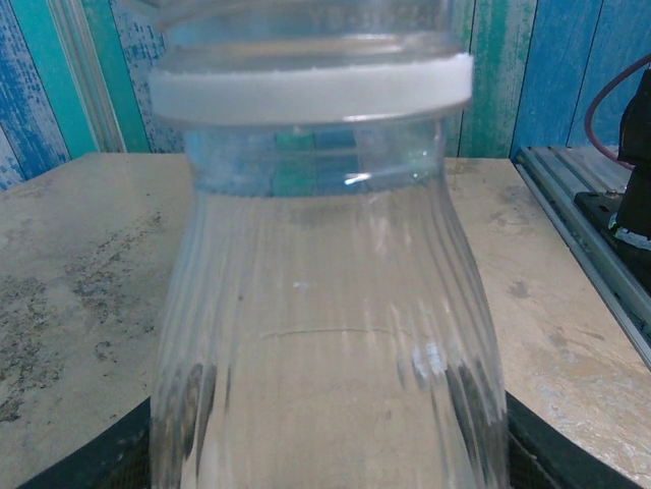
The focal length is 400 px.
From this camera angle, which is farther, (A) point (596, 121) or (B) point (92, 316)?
(A) point (596, 121)

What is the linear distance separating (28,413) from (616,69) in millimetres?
756

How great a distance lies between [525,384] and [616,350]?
0.240 feet

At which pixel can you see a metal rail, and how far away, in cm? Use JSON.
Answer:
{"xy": [570, 214], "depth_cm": 42.6}

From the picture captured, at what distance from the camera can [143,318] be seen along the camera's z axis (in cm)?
30.2

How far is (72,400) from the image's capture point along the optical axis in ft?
0.779

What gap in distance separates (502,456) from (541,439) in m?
0.013

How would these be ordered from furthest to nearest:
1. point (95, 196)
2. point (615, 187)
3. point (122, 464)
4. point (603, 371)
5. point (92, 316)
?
point (95, 196)
point (615, 187)
point (92, 316)
point (603, 371)
point (122, 464)

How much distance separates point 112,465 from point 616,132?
29.22 inches

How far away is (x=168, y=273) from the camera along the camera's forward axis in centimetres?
35.4

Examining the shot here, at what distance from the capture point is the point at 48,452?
20.9cm

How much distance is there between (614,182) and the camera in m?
0.492

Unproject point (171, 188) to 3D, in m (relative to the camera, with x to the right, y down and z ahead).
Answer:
(-0.210, -0.075, 0.534)

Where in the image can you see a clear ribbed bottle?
(326, 307)

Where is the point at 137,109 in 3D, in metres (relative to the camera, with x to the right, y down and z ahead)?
(-0.346, -0.247, 0.720)

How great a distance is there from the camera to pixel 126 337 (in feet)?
0.934

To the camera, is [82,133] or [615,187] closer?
[615,187]

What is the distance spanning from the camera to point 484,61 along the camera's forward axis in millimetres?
577

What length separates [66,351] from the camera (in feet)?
0.898
